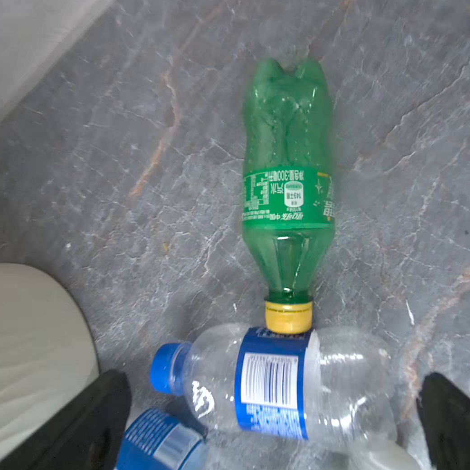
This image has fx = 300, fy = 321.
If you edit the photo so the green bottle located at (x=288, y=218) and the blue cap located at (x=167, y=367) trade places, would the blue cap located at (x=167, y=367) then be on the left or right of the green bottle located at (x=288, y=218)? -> right
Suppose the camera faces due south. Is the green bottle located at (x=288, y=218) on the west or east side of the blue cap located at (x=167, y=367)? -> west
